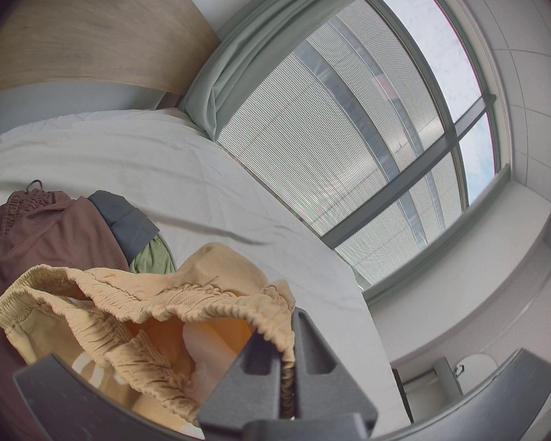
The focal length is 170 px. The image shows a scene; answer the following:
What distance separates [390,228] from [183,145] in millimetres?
1757

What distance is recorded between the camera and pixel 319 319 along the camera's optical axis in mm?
586

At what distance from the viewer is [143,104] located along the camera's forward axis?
661 millimetres

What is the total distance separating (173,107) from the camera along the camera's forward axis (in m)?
0.839

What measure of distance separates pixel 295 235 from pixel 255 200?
0.320 metres

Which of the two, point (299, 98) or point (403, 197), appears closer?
point (299, 98)

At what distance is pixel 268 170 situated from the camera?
3.891 ft

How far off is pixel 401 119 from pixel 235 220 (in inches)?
57.45

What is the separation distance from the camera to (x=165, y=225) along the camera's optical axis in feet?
1.200

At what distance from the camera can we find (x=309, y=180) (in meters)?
1.251

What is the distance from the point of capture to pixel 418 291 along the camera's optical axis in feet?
4.743

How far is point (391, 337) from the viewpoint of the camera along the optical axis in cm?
139.4

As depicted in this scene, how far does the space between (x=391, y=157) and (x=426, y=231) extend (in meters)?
1.030

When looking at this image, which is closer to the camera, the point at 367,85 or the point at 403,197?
the point at 367,85

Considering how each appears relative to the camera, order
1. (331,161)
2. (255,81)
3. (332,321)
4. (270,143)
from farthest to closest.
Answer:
1. (331,161)
2. (270,143)
3. (255,81)
4. (332,321)

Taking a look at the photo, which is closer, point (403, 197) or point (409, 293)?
point (403, 197)

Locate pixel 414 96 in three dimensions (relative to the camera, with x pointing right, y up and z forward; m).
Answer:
(1.101, 1.001, 0.905)

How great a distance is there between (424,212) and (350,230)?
893mm

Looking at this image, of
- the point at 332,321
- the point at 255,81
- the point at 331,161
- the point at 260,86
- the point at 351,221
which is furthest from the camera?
the point at 351,221

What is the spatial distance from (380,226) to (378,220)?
0.261 feet

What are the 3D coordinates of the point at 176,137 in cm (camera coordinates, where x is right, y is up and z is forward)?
(-44.1, 36.3, 64.6)

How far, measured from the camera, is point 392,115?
3.291 ft

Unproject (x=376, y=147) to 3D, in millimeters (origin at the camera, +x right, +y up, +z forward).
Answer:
(788, 577, 1142)
